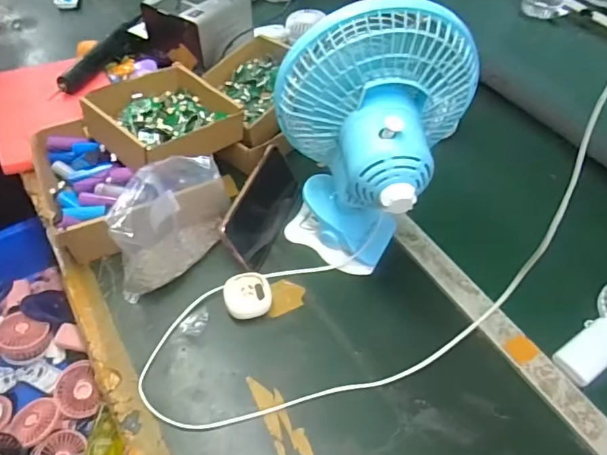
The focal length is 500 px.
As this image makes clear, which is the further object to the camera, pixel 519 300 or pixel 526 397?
pixel 519 300

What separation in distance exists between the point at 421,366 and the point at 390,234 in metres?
0.18

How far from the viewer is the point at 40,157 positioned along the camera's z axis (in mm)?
670

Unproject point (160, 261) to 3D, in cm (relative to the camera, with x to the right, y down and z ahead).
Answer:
(-17.5, 4.3, 60.9)

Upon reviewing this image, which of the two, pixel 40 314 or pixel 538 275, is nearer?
pixel 538 275

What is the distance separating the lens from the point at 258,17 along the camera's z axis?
112.6cm

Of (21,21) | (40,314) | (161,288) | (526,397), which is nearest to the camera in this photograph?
(526,397)

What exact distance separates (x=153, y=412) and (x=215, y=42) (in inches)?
21.50

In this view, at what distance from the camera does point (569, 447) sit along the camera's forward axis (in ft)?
1.58

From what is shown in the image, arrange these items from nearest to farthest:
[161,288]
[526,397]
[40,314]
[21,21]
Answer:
[526,397] < [161,288] < [40,314] < [21,21]

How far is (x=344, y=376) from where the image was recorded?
0.55m

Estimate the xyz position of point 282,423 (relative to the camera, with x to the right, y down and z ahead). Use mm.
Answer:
(-22, 202, 506)

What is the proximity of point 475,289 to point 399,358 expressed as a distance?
14.4cm

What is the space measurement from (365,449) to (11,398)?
65.9 cm

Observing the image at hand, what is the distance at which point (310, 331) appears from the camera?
581 millimetres

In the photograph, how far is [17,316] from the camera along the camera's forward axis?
0.88 m

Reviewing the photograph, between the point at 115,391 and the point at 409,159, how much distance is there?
38.4 cm

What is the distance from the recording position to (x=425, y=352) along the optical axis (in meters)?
0.55

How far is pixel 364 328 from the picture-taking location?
1.905 feet

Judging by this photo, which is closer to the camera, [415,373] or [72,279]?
[415,373]

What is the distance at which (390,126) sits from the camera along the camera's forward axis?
469 mm

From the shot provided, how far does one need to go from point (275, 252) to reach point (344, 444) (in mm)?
253

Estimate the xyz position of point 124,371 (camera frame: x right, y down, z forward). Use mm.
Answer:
(-195, 157, 537)
